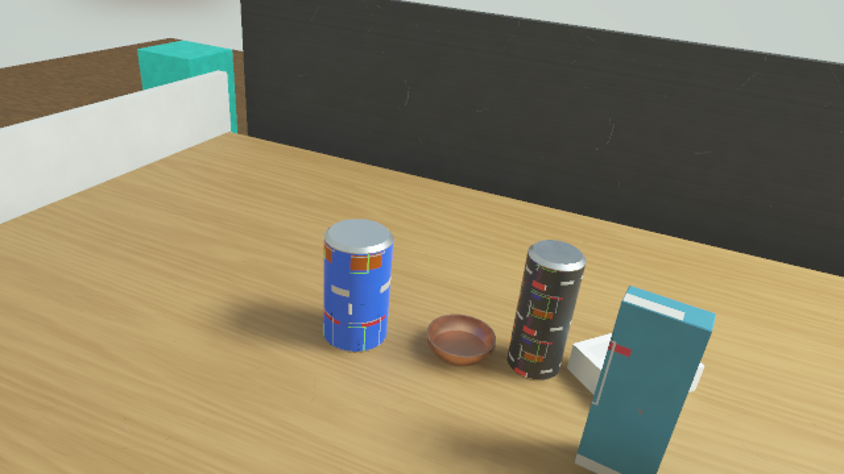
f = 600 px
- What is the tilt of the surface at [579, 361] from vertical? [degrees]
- 1 degree
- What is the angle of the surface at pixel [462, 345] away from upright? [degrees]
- 90 degrees
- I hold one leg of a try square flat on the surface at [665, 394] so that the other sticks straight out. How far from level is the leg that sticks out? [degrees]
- 0 degrees
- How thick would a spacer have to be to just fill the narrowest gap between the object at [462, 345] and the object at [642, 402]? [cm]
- 12 centimetres
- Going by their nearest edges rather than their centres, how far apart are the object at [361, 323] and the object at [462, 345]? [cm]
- 4 centimetres
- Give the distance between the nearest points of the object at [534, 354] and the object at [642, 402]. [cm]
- 8 centimetres
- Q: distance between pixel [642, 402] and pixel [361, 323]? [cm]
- 26 centimetres
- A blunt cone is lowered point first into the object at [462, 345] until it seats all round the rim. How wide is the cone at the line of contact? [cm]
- 7 centimetres
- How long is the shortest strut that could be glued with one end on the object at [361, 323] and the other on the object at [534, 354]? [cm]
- 13 centimetres
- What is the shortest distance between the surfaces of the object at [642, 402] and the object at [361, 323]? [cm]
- 22 centimetres
